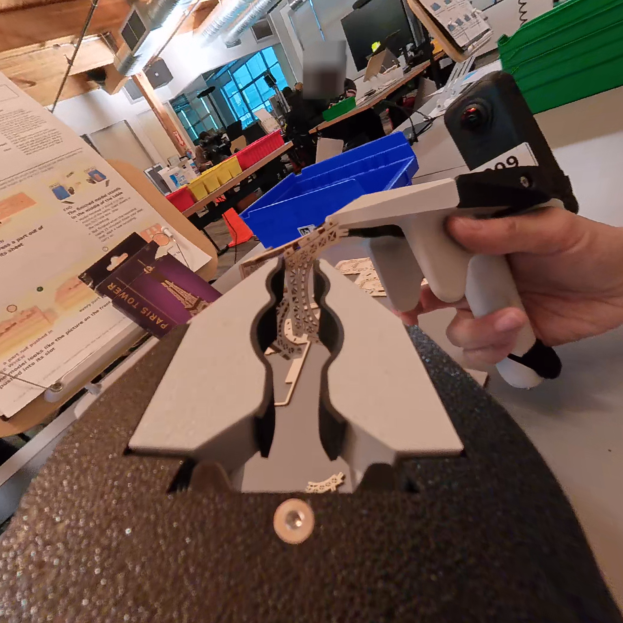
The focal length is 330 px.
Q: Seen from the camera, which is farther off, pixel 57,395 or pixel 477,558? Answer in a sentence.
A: In this photo, of pixel 57,395 and pixel 477,558, the more distant one is pixel 57,395.
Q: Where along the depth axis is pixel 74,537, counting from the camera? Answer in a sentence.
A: The picture puts pixel 74,537 at a depth of 51 mm.
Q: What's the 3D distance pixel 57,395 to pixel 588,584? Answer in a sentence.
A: The distance separating pixel 57,395 and pixel 588,584 is roughly 421 mm.
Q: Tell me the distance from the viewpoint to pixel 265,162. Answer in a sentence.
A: Pixel 265,162 appears at a camera distance of 2043 mm.
